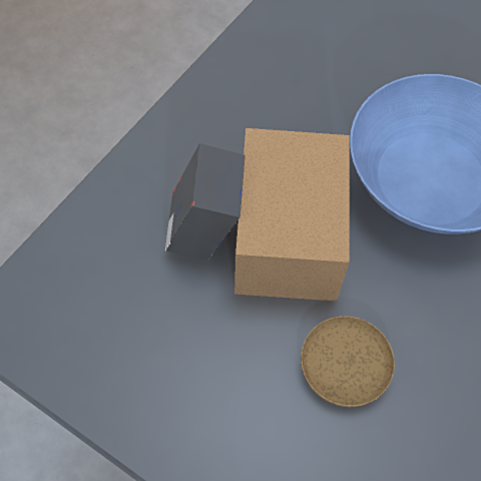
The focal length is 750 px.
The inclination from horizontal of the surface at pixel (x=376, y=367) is 0 deg.
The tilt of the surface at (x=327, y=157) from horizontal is 0 deg.
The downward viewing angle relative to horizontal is 62 deg.
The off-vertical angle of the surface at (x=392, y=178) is 90 deg.
